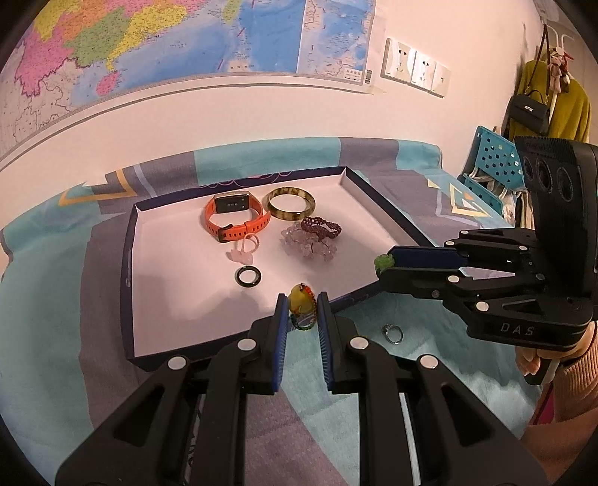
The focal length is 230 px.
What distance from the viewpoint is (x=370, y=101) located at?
14.72 inches

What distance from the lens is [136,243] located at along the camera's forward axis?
0.656 ft

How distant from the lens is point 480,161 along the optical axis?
0.651 meters

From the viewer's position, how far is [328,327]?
0.089 meters

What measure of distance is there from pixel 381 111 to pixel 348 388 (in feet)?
1.591

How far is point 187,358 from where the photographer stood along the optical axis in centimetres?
6.7

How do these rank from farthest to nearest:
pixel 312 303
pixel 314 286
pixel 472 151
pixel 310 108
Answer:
pixel 472 151
pixel 310 108
pixel 314 286
pixel 312 303

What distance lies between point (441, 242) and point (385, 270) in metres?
0.199

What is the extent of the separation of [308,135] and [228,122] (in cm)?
14.2

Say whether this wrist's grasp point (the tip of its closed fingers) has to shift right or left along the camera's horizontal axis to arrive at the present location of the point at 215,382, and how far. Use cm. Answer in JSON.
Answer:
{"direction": "left", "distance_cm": 2.6}

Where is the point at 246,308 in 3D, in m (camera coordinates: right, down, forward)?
(-0.045, 0.056, 0.182)

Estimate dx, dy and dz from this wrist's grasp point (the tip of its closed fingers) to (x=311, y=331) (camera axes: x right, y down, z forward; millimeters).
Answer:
(9, 38, 46)

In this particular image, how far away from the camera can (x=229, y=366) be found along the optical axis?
0.066 m

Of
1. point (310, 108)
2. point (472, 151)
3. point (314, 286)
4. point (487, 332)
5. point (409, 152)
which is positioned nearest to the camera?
point (487, 332)

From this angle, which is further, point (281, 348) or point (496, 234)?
point (496, 234)

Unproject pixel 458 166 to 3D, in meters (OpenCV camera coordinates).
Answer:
(0.601, -0.287, 0.694)

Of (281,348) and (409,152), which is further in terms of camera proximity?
(409,152)

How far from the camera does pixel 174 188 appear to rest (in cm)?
29.7

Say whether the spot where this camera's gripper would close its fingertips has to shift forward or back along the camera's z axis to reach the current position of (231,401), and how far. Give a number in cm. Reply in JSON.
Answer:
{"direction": "back", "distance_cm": 7.9}

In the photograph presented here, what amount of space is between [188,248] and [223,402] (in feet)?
0.638

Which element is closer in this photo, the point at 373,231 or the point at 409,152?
the point at 373,231

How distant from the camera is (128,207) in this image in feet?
0.898

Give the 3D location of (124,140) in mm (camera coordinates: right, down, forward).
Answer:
(-247, -142, 228)

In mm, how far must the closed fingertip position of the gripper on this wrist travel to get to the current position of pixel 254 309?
67

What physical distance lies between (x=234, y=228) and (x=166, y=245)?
7.9cm

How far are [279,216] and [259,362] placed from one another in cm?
20.6

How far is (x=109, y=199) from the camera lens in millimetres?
248
